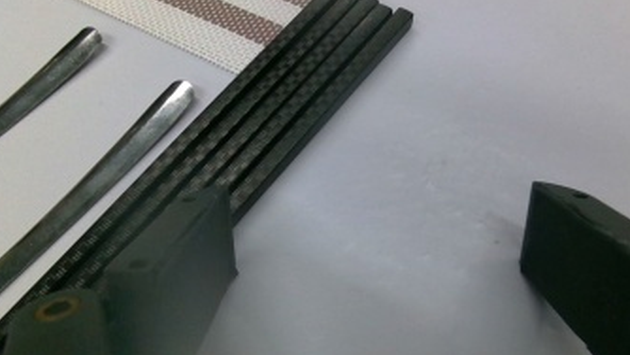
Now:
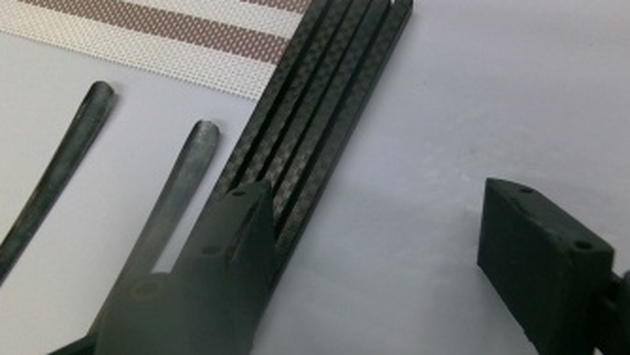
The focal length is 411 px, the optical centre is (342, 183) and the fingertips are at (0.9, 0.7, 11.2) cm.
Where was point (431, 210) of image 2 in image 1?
[389, 211]
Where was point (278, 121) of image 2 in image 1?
[253, 95]
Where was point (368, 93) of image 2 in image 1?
[350, 87]
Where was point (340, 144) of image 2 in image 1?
[309, 129]
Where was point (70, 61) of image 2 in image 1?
[69, 7]
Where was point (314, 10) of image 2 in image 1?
[315, 4]
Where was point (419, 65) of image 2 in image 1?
[407, 73]
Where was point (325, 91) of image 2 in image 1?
[308, 77]
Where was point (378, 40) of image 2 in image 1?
[371, 42]
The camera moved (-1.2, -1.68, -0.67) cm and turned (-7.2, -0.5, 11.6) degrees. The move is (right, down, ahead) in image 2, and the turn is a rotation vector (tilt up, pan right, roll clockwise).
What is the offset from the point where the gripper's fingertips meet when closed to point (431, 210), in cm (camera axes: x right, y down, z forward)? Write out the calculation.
Match in image 1: (389, 211)
Lens distortion: small
Without the rotation = (389, 211) rotated by (7.2, 0.5, -11.6) degrees = (392, 149)
Parallax in y = 149 - 210 = -61 px
Pixels from centre = 149 - 183 = -34 px
Depth = (focal length · move down - pixels from centre · move ahead) / parallax = (411 · (-1.68) - (-34) · (-0.67)) / (-61) = (-690.48 - 22.78) / (-61) = -713.26 / (-61) = 11.7 cm
Right of the camera = (x - centre x) · depth / focal length = (431 - 342) · 11.7 / 411 = 2.5 cm
Down from the camera = (y - centre y) · depth / focal length = (210 - 183) · 11.7 / 411 = 0.8 cm
Offset = (right, down, depth) - fingertips = (2.5, 0.8, 11.7) - (0.9, 0.7, 11.2) = (1.6, 0.1, 0.5) cm
Would the fingertips close on that exact spot? yes
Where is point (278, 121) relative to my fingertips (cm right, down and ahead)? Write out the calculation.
Match in image 1: (253, 95)
Lens distortion: small
Without the rotation = (253, 95) rotated by (7.2, 0.5, -11.6) degrees = (232, 60)
Parallax in y = 60 - 121 = -61 px
Pixels from centre = 60 - 183 = -123 px
Depth = (focal length · move down - pixels from centre · move ahead) / parallax = (411 · (-1.68) - (-123) · (-0.67)) / (-61) = (-690.48 - 82.41) / (-61) = -772.89 / (-61) = 12.7 cm
Right of the camera = (x - centre x) · depth / focal length = (278 - 342) · 12.7 / 411 = -2.0 cm
Down from the camera = (y - centre y) · depth / focal length = (121 - 183) · 12.7 / 411 = -1.9 cm
Offset = (right, down, depth) - fingertips = (-2.0, -1.9, 12.7) - (0.9, 0.7, 11.2) = (-2.9, -2.6, 1.5) cm
Would the fingertips close on that exact spot? no
